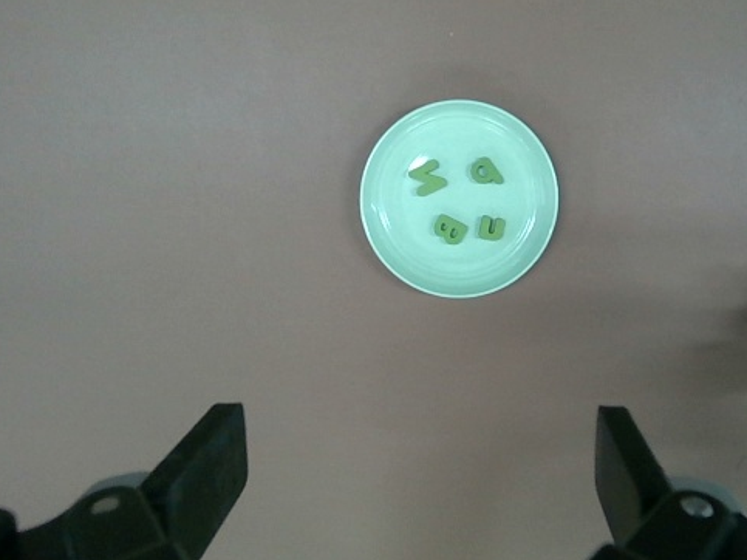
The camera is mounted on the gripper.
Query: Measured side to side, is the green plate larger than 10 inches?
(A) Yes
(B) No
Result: (B)
